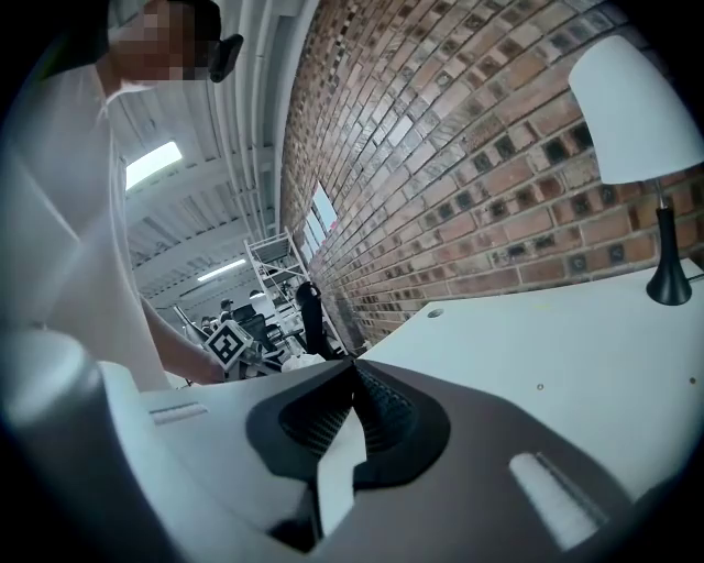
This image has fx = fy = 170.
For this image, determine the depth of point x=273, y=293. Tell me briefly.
213.9 cm, roughly.

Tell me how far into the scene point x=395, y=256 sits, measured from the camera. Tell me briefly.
Close to 72.0 cm.

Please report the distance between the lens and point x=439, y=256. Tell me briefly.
53.1 cm or so.

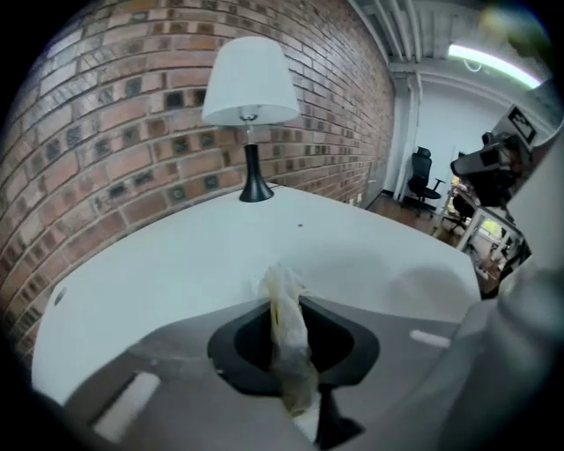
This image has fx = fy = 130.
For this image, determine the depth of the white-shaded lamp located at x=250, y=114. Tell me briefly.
23.7 cm, roughly.

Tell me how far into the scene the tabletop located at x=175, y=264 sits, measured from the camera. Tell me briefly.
Close to 15.5 cm.

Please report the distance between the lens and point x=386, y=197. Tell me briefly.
241.9 cm or so.

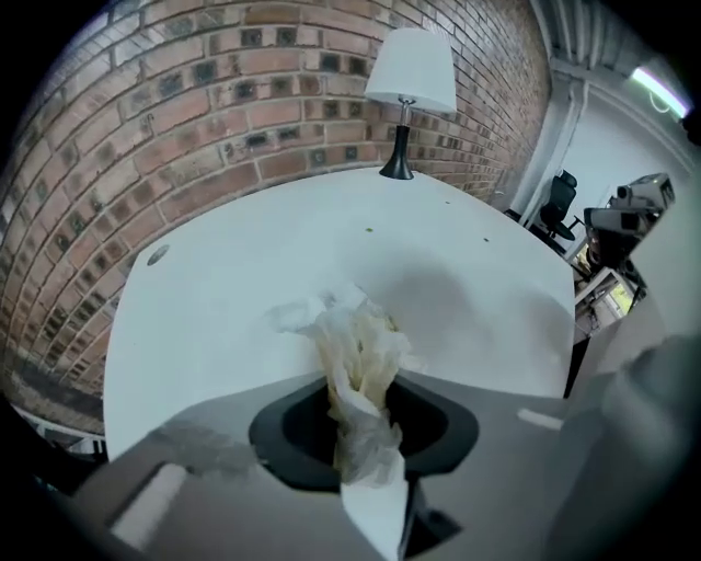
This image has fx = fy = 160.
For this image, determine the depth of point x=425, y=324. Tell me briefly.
14.0 cm, roughly.

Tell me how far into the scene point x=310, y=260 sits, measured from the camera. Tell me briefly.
Close to 18.6 cm.

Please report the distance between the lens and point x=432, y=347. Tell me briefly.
12.7 cm or so.

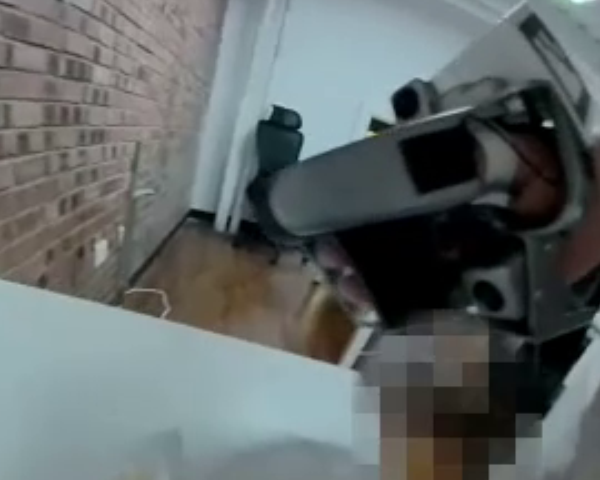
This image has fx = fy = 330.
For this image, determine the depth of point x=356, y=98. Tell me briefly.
306.1 cm, roughly.

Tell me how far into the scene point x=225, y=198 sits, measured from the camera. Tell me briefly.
Close to 309.7 cm.

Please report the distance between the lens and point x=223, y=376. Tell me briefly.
18.1 cm or so.

